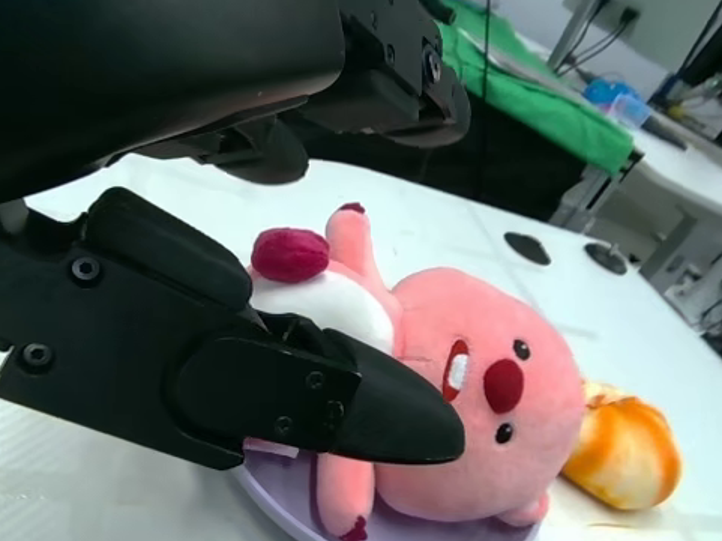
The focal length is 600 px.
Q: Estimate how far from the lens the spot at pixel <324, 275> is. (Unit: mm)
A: It's about 265 millimetres away.
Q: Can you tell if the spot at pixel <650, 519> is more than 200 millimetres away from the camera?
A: yes
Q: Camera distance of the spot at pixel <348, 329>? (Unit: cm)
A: 25.5 centimetres from the camera.
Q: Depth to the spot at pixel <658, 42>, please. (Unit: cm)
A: 128.8 centimetres from the camera.
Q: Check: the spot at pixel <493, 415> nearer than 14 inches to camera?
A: yes
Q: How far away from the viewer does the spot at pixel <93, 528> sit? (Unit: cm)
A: It's 23.8 centimetres away.
